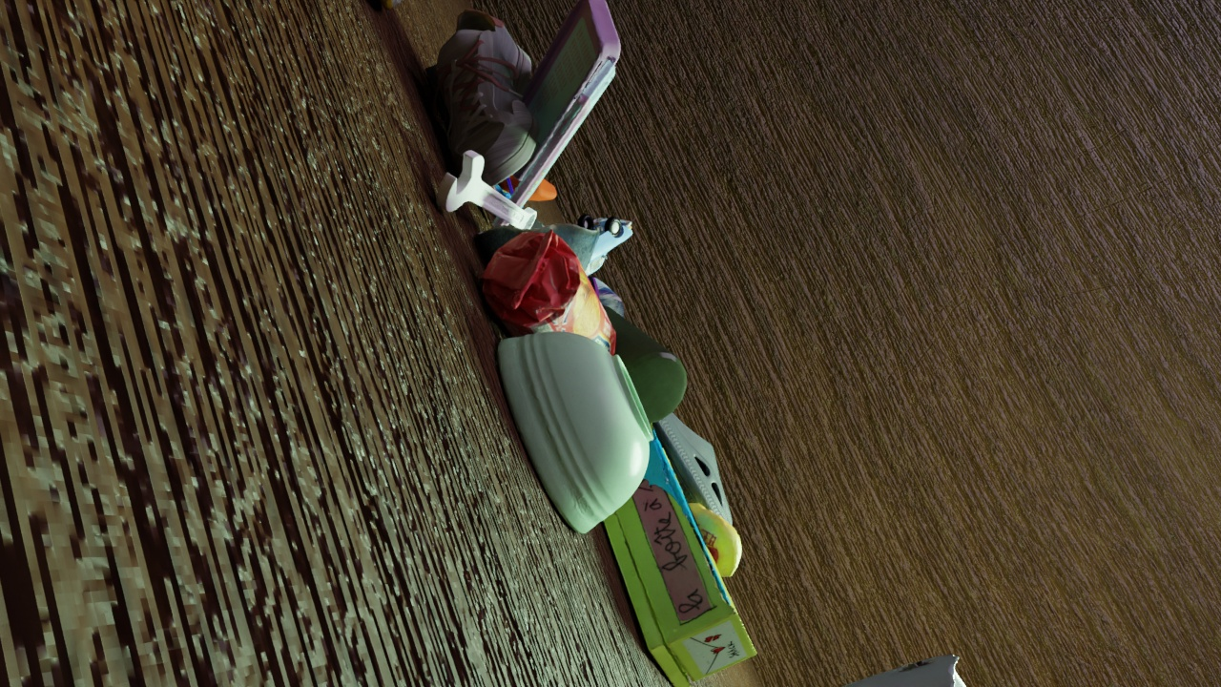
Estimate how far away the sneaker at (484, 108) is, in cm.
81.1
